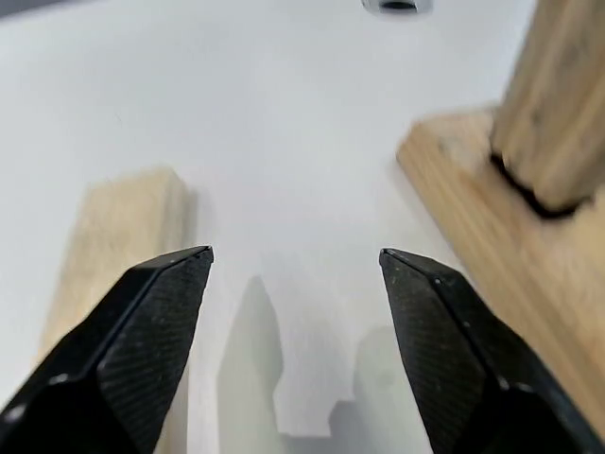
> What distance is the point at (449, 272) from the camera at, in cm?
7.1 centimetres
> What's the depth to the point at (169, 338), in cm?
7.1 centimetres
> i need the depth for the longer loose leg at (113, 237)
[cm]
11.9 centimetres
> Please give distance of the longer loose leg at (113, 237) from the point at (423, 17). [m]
0.274 metres
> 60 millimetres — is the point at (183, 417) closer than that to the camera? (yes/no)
no
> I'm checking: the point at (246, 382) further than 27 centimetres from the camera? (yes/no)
no
